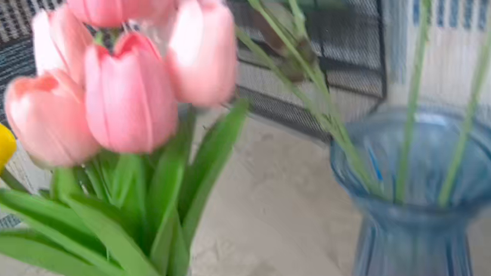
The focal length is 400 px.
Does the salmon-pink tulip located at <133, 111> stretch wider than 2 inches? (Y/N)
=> N
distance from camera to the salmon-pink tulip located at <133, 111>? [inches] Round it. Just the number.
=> 6
